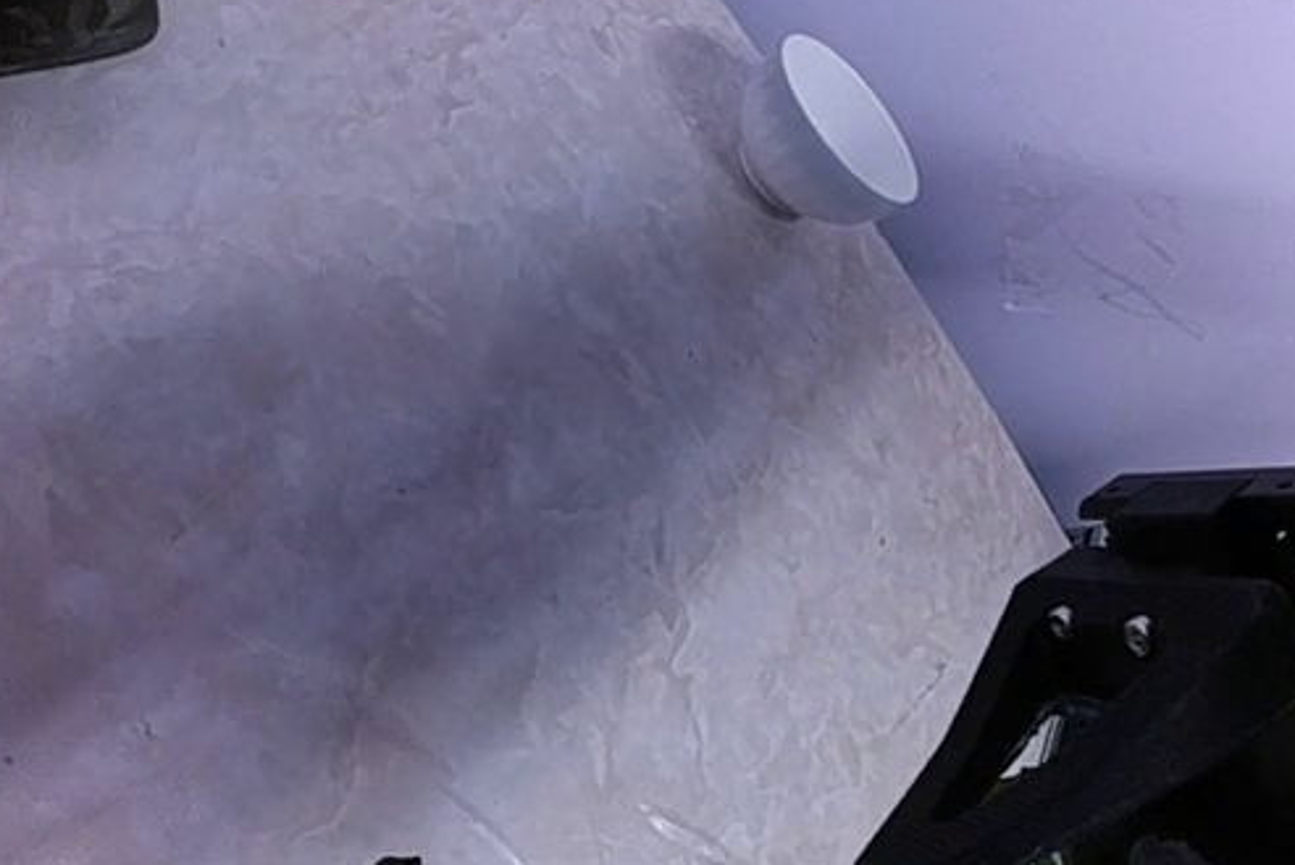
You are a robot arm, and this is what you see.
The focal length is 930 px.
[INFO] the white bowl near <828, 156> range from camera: 45.7 cm.
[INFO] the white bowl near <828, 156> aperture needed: 10.5 cm.
